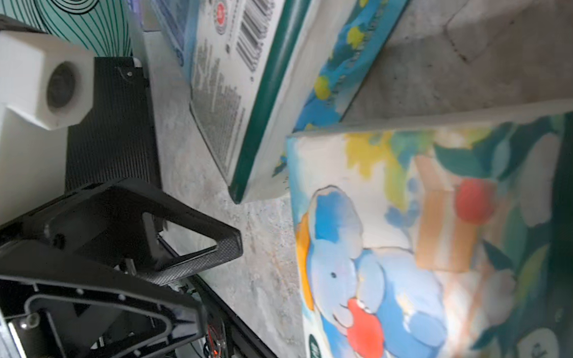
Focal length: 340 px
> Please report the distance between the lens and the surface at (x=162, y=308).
Somewhere near 5.2 inches.
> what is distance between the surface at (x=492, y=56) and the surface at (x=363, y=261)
3.3 inches or so.
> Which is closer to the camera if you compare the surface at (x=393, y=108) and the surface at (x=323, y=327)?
The surface at (x=323, y=327) sits closer.
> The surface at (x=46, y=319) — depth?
Somewhere near 5.1 inches.
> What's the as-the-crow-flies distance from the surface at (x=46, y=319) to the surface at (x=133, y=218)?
Just about 2.9 inches.
